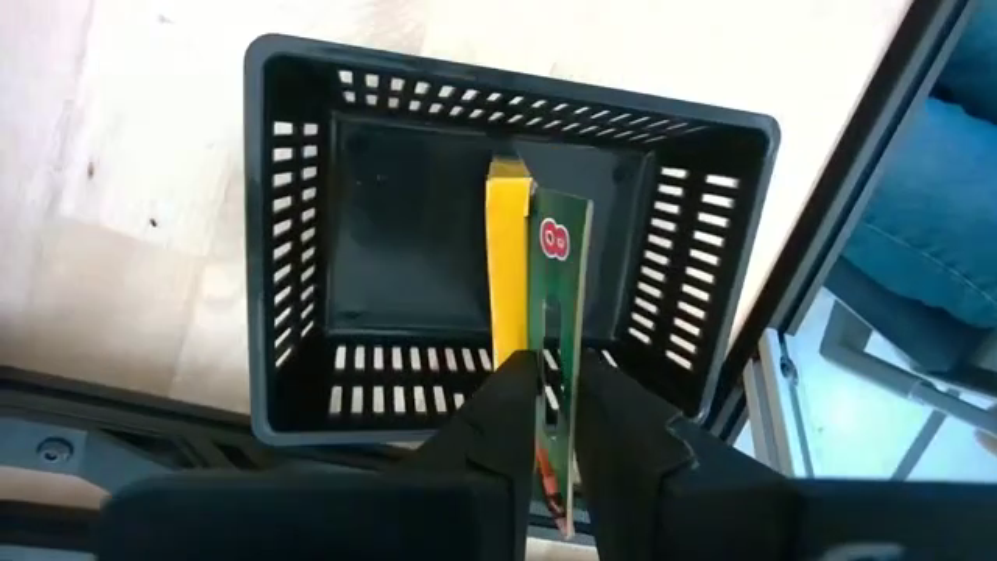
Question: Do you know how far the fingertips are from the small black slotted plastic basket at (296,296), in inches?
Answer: about 3.7 inches

